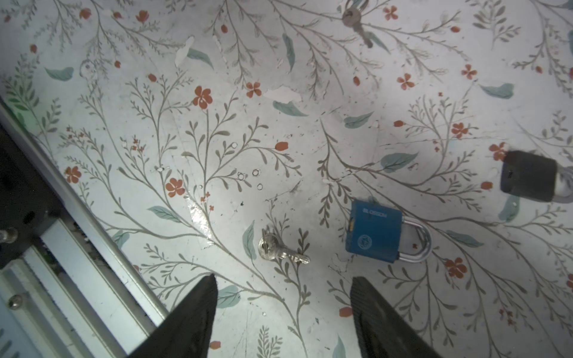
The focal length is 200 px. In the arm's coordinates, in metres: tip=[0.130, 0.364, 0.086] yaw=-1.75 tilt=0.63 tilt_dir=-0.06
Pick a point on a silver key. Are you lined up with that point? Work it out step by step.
Silver key: pixel (273, 250)
Spot straight below the gripper: (289, 255)
Error right in the picture ≈ -0.013 m
Error up in the picture ≈ 0.004 m
Picture right, in the arm's axes = (cos(yaw), sin(yaw)) = (cos(-1.75), sin(-1.75)) = (-0.178, -0.984)
Picture up, in the arm's axes = (-sin(yaw), cos(yaw)) = (0.984, -0.178)
Move = error right * picture right + error up * picture up = -0.013 * (-0.178, -0.984) + 0.004 * (0.984, -0.178) = (0.006, 0.012) m
Target = tip + move = (0.130, 0.364) + (0.006, 0.012) = (0.136, 0.376) m
Length of the move = sqrt(0.006^2 + 0.012^2) = 0.013 m
Lined up (within 0.02 m)? 0.013 < 0.02, so yes
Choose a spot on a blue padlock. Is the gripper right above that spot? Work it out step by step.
Blue padlock: pixel (374, 225)
Spot straight below the gripper: (289, 255)
Error right in the picture ≈ 0.064 m
Error up in the picture ≈ 0.024 m
Picture right, in the arm's axes = (cos(yaw), sin(yaw)) = (cos(-1.75), sin(-1.75)) = (-0.178, -0.984)
Picture up, in the arm's axes = (-sin(yaw), cos(yaw)) = (0.984, -0.178)
Move = error right * picture right + error up * picture up = 0.064 * (-0.178, -0.984) + 0.024 * (0.984, -0.178) = (0.012, -0.067) m
Target = tip + move = (0.130, 0.364) + (0.012, -0.067) = (0.142, 0.297) m
Length of the move = sqrt(0.012^2 + (-0.067)^2) = 0.068 m
Lined up (within 0.02 m)? 0.068 >= 0.02, so no
